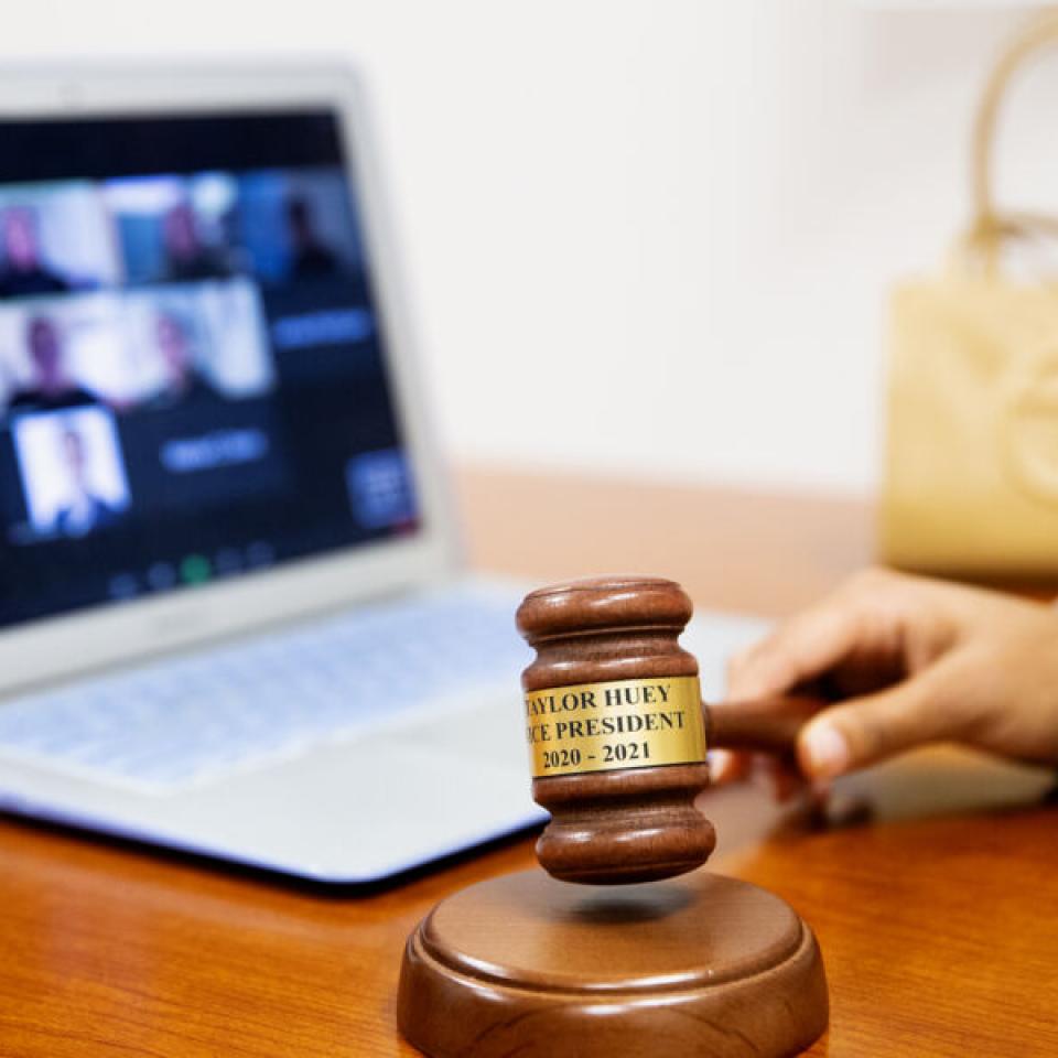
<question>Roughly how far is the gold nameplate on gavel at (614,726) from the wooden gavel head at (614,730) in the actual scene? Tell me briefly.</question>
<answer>It comes to 0.1 centimetres.</answer>
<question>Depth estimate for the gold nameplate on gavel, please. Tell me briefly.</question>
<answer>Approximately 68.3 centimetres.</answer>
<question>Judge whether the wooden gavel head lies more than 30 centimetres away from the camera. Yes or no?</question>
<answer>Yes</answer>
